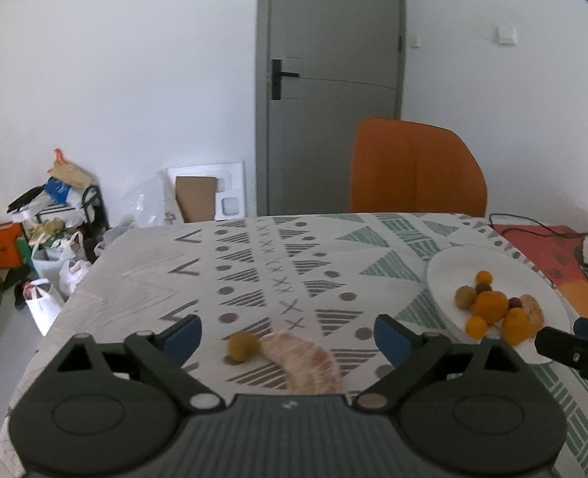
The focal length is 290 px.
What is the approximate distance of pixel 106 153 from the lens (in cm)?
138.2

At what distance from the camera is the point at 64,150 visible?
1.294 metres

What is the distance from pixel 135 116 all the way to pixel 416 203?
1.491 meters

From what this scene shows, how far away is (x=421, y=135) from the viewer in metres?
0.748

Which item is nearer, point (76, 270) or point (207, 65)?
point (76, 270)

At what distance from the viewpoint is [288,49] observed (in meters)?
1.307

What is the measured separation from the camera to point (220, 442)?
44 mm

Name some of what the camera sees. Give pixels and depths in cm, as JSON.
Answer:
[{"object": "pomelo slice", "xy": [304, 358], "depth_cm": 21.8}, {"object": "plate", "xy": [522, 270], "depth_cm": 29.8}]

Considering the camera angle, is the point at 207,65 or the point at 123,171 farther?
the point at 123,171

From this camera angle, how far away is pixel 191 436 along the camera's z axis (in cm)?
4.4

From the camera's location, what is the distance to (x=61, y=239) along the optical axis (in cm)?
118.3

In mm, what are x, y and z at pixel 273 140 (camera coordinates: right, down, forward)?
(-116, -555, 1538)

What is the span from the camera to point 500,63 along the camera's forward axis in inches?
29.22

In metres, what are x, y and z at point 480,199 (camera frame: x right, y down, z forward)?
(0.559, -0.124, 0.720)

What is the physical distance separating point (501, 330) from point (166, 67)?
1.709 meters

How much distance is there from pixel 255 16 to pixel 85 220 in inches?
58.38

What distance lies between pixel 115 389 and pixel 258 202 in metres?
1.669
